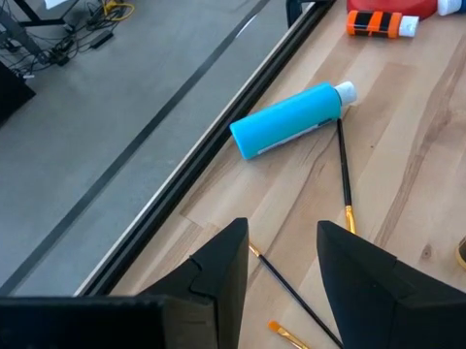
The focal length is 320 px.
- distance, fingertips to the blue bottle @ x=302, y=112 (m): 0.293
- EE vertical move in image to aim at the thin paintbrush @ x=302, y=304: down
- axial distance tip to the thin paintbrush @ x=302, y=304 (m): 0.147
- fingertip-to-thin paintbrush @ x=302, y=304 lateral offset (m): right 0.036
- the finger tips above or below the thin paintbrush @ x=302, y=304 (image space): above
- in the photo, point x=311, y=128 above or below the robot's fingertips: above
